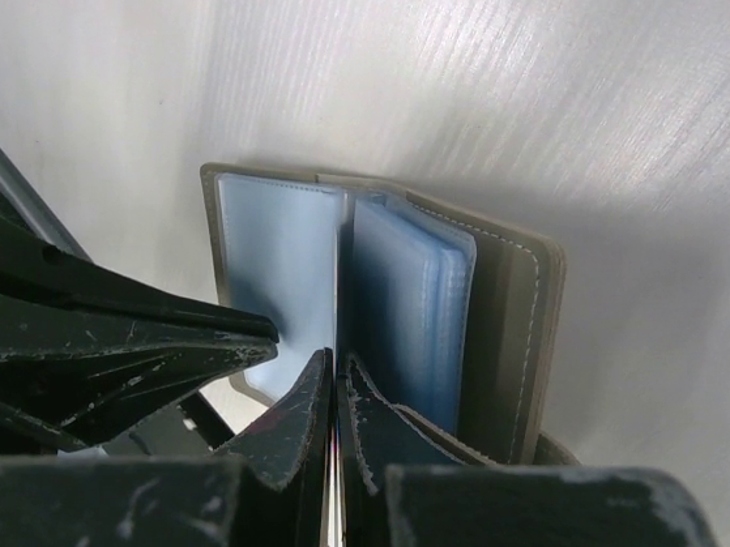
- How far is it from point <203, 142> over to point <487, 80>? Report lengths in centimetres. Number only.
= 12.9
- How far is it from point <317, 411> over to point <707, 379>? Report lengths in centimetres. Number only.
= 8.6
- How far is it from point <381, 417> over to point <328, 406>? Report lengths in centimetres. Number only.
= 1.5
- Along the viewing direction, how far away is point <328, 406>? Report lengths in centimetres. Number only.
= 10.5
- Depth to point <707, 379>, please. Report lengths in centimetres. Number only.
= 11.4
- Farther one, point <381, 417> or point <487, 80>?
= point <487, 80>
- Point <619, 129> — depth? Report lengths in centimetres. Number only.
= 11.4
- Can you see whether point <203, 142> or point <317, 411> is farther from the camera?
= point <203, 142>
